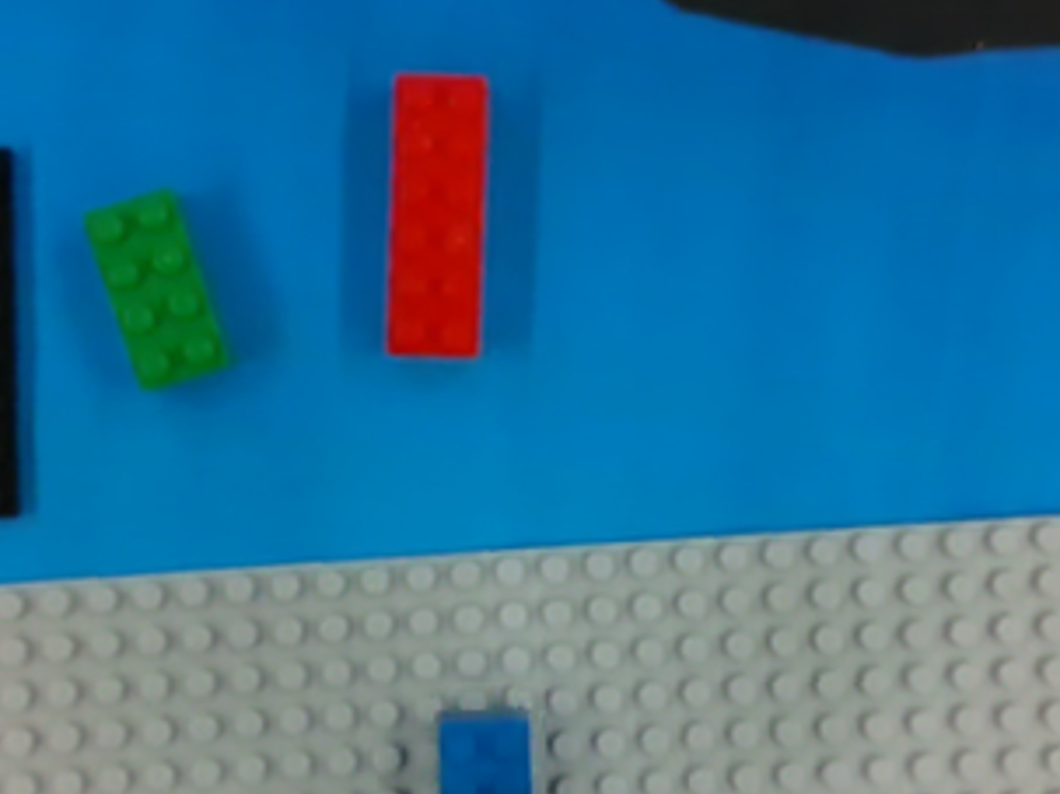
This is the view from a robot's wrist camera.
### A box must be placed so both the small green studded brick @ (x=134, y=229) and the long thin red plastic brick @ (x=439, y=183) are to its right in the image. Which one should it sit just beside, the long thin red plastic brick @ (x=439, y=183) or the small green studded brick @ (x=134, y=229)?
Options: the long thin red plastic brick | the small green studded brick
the small green studded brick

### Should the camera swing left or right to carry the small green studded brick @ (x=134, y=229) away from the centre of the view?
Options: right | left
right

